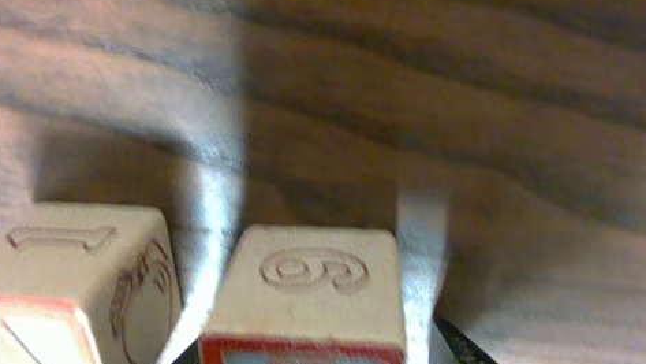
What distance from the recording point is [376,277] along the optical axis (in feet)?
0.239

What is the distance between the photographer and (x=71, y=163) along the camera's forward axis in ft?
0.281

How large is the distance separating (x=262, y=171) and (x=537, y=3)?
52 millimetres

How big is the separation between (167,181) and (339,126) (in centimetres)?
3.5

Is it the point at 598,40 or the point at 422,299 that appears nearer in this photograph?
the point at 598,40

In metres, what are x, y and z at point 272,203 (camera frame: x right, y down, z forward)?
(-0.010, 0.004, 0.085)

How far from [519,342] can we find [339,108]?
0.208 feet

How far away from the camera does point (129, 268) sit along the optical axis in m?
0.075

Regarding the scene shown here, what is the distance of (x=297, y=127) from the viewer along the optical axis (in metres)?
0.079

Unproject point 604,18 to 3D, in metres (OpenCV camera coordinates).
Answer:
(0.043, -0.025, 0.068)

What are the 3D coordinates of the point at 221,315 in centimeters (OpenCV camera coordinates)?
(-1.5, 2.0, 6.5)

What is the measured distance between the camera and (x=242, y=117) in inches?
3.12

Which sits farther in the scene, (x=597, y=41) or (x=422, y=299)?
(x=422, y=299)

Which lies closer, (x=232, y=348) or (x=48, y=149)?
(x=232, y=348)

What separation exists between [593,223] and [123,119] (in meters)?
0.089

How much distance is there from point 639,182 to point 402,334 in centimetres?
5.1

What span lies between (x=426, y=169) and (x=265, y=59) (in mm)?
34

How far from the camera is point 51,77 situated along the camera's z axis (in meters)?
0.079

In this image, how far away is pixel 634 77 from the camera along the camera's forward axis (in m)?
0.071

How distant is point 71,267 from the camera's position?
6.9 centimetres

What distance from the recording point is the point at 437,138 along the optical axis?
0.078 m
